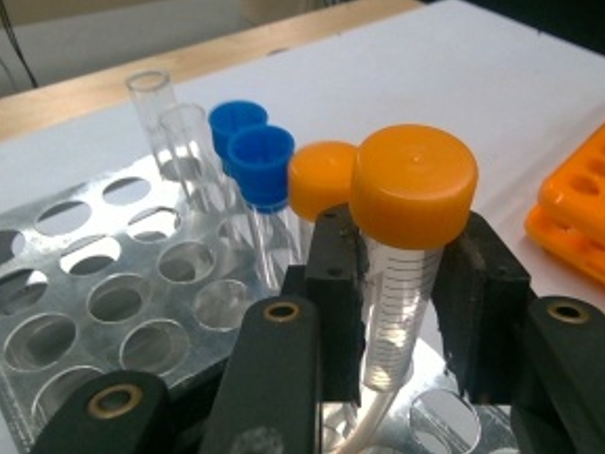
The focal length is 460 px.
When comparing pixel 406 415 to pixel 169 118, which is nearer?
pixel 406 415

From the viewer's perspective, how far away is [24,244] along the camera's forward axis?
0.167 metres

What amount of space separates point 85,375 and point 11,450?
0.090 metres

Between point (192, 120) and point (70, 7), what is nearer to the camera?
point (192, 120)

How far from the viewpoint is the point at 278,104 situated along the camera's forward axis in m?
0.377

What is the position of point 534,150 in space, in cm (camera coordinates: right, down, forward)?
(17.7, -5.9, 33.2)

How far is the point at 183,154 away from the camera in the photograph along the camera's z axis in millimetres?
182

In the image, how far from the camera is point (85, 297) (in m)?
0.150

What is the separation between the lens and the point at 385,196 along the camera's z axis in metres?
0.076

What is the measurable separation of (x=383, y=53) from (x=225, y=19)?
1.933 meters

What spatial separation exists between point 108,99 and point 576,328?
42.8 cm

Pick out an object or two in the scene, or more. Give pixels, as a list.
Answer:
- orange-capped clear tube (412, 181)

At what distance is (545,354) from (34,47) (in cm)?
227.7

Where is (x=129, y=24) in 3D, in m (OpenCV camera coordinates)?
(-0.759, -0.897, 2.110)

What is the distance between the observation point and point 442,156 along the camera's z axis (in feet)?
0.266

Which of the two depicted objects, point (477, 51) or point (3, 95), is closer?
point (477, 51)

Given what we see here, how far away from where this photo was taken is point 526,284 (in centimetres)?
7.5

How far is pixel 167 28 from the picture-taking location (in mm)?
2081
